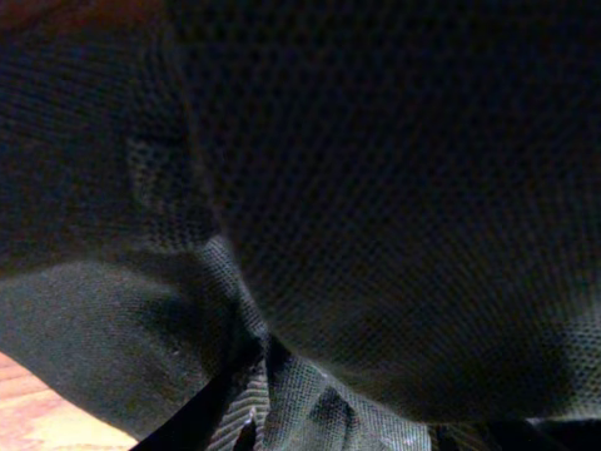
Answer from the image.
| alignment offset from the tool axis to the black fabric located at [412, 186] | right: 1.0 cm, up: 5.3 cm |
